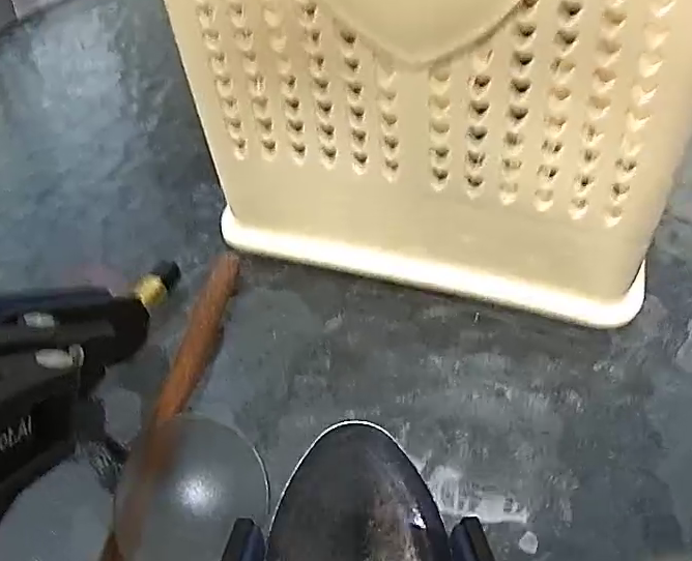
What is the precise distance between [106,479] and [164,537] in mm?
25

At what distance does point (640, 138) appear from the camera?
0.129m

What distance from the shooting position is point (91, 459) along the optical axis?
0.154 metres

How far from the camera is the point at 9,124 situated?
0.296m

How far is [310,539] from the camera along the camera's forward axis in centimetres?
10.8

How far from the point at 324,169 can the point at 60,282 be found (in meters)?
0.102

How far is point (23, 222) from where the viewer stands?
23.2cm

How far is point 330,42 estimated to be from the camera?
0.459ft

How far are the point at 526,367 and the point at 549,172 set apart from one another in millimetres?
53

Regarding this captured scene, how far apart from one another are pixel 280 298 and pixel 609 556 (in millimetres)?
115

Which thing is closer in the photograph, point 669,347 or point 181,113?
point 669,347

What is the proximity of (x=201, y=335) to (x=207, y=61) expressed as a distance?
2.92 inches

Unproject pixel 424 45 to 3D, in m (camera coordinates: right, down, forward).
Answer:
(0.017, -0.051, 0.131)

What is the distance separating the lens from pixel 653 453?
0.144 metres

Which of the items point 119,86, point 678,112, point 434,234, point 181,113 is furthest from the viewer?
point 119,86

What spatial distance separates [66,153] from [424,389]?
0.652ft

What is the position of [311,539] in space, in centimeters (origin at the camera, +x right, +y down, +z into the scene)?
(-0.6, 4.6, 10.8)

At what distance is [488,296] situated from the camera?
17.8cm

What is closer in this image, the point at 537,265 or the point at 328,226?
the point at 537,265

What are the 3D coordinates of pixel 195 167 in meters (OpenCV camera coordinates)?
(-0.059, -0.045, 0.244)

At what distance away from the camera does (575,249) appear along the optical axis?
0.157 m

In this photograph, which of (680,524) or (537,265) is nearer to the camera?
(680,524)

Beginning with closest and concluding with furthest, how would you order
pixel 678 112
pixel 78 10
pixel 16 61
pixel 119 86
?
pixel 678 112
pixel 119 86
pixel 16 61
pixel 78 10
